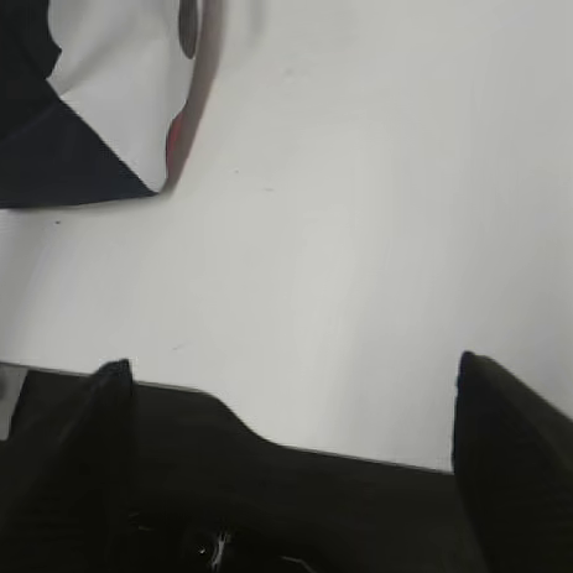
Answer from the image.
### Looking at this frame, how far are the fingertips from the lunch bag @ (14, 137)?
0.308 meters

